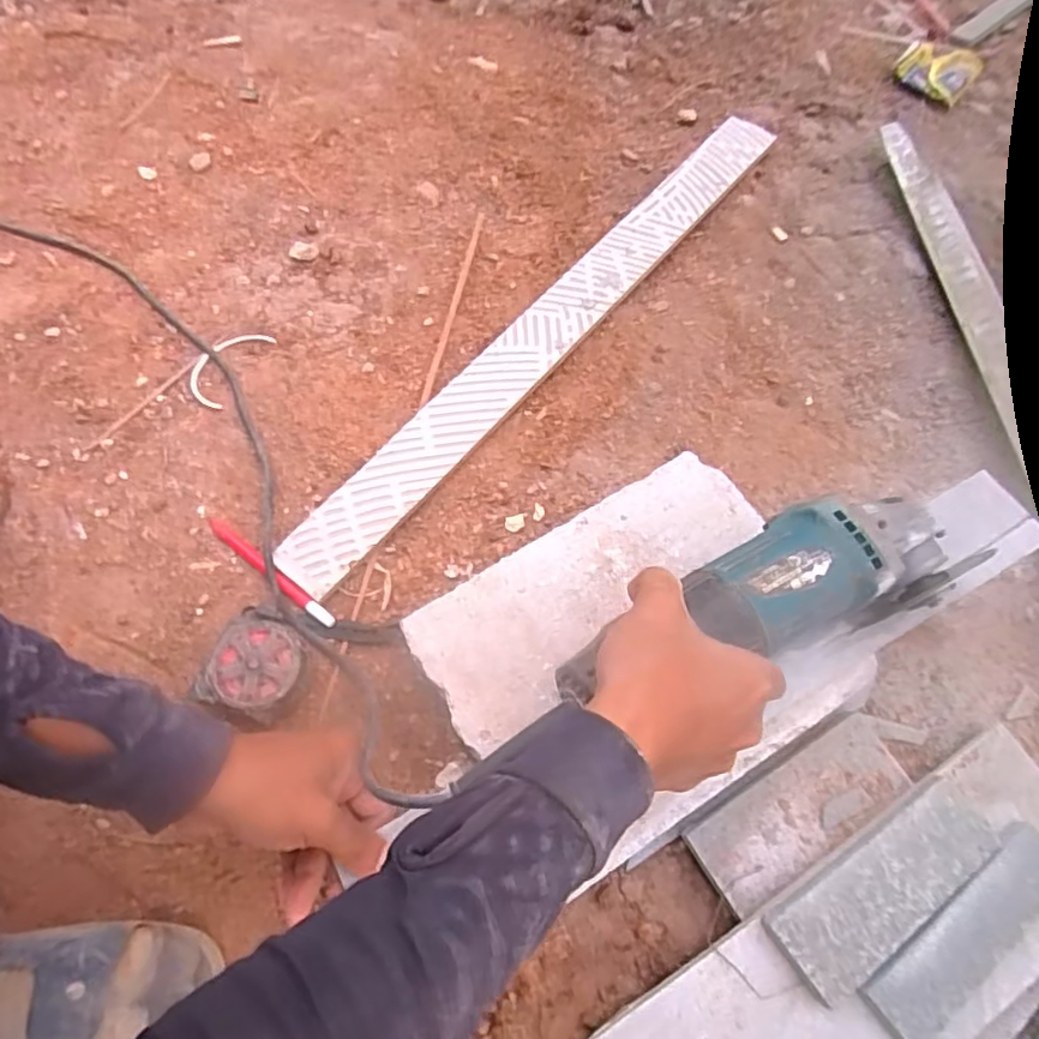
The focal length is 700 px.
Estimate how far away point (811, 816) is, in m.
0.452
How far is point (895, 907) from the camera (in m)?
0.419
